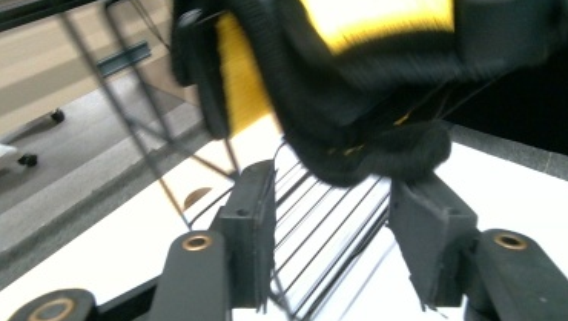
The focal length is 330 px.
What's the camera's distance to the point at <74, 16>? Estimated at 45.5 inches.
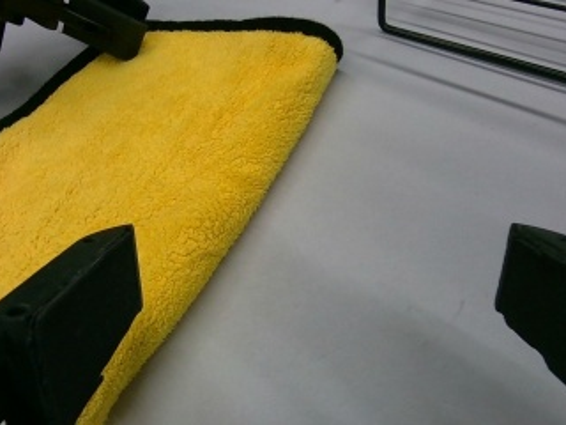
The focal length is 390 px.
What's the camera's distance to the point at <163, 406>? Estimated at 5.0 inches.
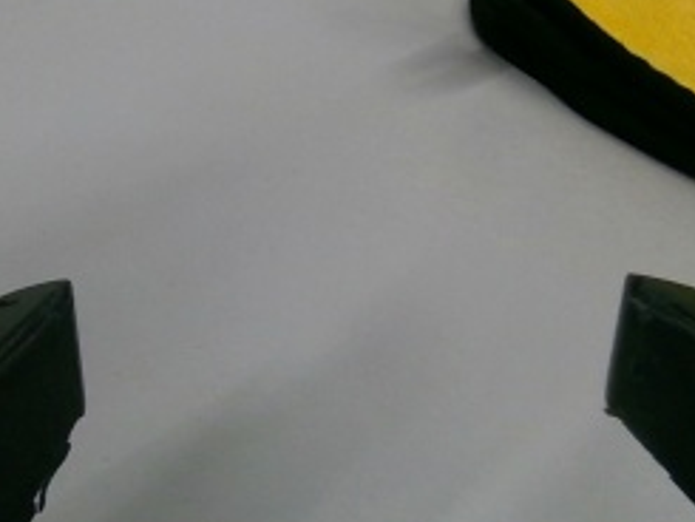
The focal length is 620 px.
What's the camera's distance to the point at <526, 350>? Estimated at 6.5 inches.
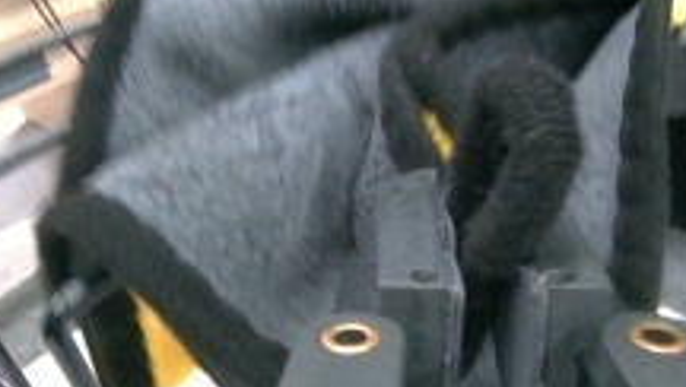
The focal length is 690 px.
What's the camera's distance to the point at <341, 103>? Estimated at 5.8 inches.
